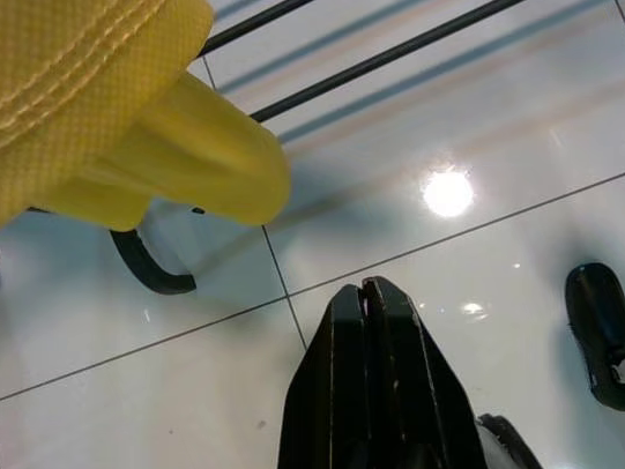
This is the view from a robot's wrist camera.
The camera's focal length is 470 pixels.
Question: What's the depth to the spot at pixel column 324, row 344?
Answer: approx. 8.1 centimetres

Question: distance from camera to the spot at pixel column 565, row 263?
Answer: approx. 60.5 centimetres

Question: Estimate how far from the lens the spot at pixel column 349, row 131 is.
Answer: approx. 67.0 centimetres

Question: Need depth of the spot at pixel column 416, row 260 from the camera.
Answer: approx. 64.9 centimetres

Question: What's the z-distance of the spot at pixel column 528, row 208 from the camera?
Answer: approx. 62.4 centimetres

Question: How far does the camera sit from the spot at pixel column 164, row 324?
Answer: approx. 72.8 centimetres

